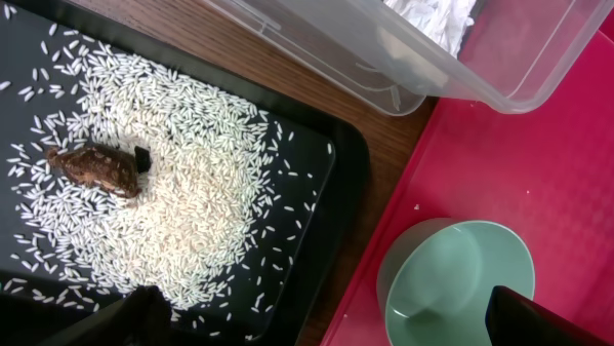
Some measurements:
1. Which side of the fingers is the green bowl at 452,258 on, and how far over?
Right by 103 millimetres
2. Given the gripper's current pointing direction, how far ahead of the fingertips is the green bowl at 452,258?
Roughly 150 millimetres
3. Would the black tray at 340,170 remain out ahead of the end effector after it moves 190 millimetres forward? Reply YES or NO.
NO
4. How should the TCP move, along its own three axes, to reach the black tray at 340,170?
Right by 9 millimetres, then down by 20 millimetres, then forward by 142 millimetres
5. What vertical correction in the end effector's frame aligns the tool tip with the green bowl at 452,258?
Down by 103 millimetres
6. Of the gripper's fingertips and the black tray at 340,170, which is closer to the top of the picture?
The black tray at 340,170
